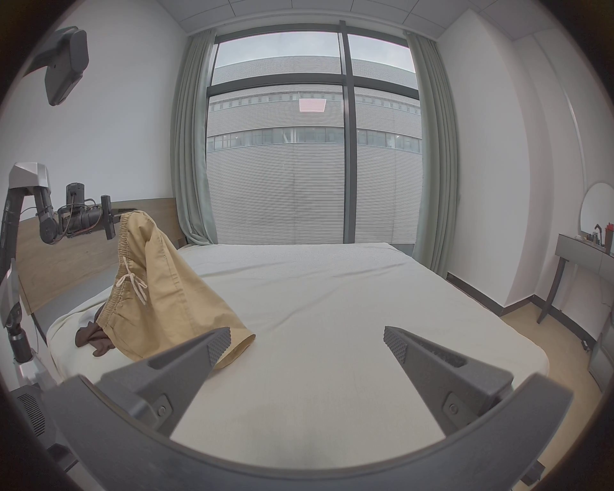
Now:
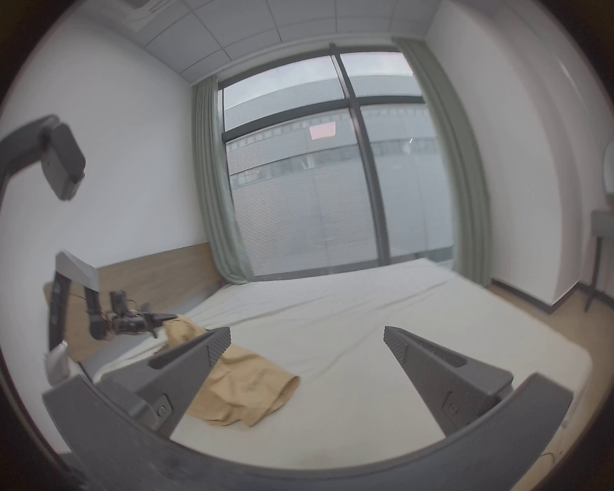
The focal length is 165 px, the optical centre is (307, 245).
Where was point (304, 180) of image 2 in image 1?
[283, 150]
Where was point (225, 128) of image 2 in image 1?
[212, 83]
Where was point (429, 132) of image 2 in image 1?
[416, 131]
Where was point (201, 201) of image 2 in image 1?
[174, 154]
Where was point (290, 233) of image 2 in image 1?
[260, 200]
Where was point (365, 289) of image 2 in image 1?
[325, 262]
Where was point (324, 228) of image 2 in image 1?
[295, 201]
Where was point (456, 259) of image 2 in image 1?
[416, 253]
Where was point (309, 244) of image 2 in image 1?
[278, 214]
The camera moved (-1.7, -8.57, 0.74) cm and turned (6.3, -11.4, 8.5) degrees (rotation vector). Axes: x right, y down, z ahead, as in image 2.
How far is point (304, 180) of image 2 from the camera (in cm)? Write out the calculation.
Match in image 1: (283, 150)
Lens distortion: too large to triangulate
Depth by eye ≈ 151.0 cm
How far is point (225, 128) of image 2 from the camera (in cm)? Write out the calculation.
Match in image 1: (212, 83)
Lens distortion: too large to triangulate
Depth by eye ≈ 155.8 cm
